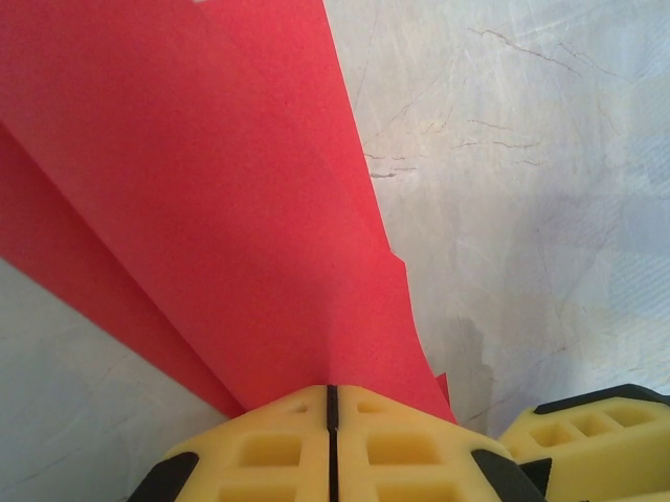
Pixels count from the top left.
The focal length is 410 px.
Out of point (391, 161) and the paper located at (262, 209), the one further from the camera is point (391, 161).
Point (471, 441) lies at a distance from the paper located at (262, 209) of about 5 cm.
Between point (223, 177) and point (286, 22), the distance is 3 cm.
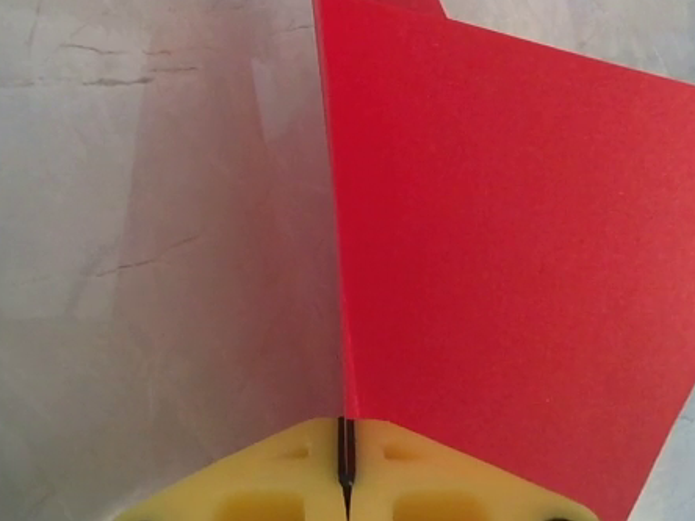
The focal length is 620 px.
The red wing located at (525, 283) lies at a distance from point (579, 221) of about 2 cm.
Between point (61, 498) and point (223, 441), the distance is 3 cm.
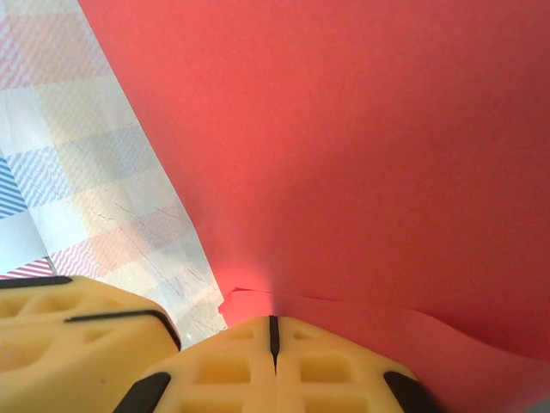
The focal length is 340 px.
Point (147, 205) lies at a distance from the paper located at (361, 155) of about 10 cm.
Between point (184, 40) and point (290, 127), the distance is 3 cm.
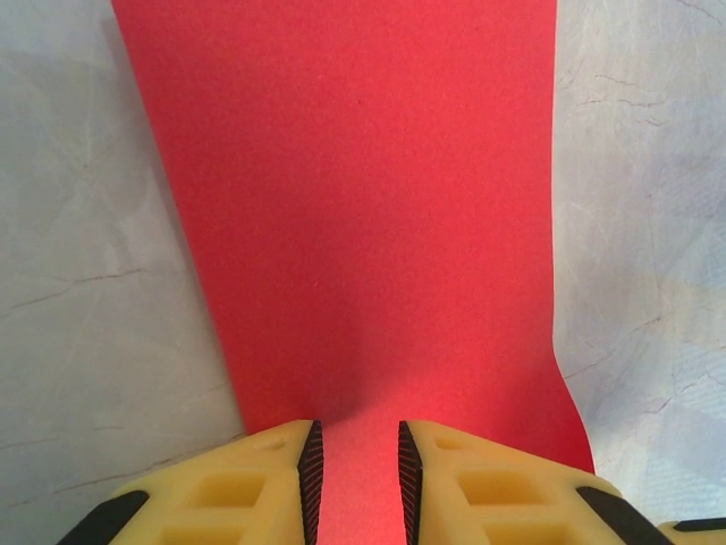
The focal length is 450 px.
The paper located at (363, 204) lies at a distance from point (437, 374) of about 5 cm.
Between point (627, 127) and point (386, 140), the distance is 9 cm.
